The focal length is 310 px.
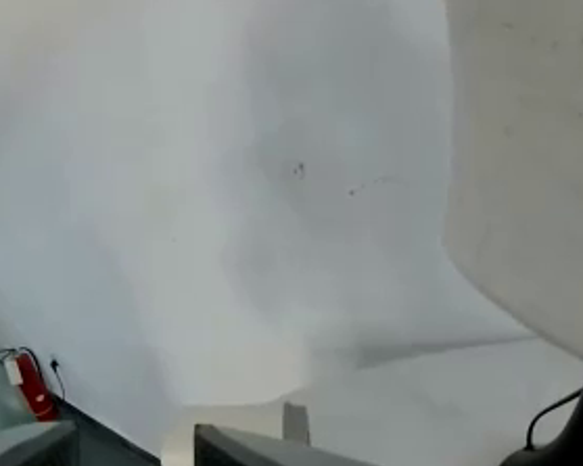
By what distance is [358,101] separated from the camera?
0.37 meters

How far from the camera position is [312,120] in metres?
0.40

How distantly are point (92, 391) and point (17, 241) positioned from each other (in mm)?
683

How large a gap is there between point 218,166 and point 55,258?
0.66 meters

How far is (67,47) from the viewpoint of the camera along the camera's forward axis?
0.47 meters

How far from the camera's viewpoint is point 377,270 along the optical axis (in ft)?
1.40

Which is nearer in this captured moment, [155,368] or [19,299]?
[155,368]

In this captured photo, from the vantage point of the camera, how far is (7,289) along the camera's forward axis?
103.2 cm

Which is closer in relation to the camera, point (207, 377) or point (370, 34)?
point (370, 34)

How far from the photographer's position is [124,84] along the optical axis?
1.513 feet

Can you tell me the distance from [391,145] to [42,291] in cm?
112.1

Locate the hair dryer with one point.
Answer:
(253,418)

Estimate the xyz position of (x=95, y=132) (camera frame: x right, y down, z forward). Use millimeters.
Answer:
(-359, -210, 522)

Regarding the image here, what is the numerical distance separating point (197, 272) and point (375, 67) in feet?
1.34

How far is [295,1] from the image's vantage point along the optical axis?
347 millimetres

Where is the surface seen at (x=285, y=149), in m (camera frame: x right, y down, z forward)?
(-0.005, -0.106, 0.420)

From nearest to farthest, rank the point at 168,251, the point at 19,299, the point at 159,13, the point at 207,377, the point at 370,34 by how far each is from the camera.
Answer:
the point at 370,34 < the point at 159,13 < the point at 168,251 < the point at 207,377 < the point at 19,299

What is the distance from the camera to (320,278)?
0.46 meters
